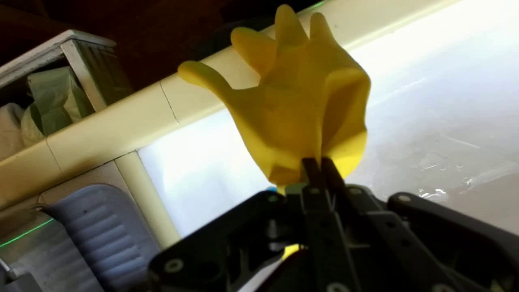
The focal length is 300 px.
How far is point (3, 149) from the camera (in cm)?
49.5
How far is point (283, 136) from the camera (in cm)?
17.1
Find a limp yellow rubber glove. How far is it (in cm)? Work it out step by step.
Position in the image: (298, 114)
Opposite edges: (241, 136), (349, 56)
Apparent size = √((349 − 241)² + (136 − 56)²) = 134 px
True size ≈ 8.1 cm
Distance from the camera = focal length × true size ÷ apparent size = 300 × 8.1 ÷ 134 = 18.1 cm
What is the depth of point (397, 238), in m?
0.090
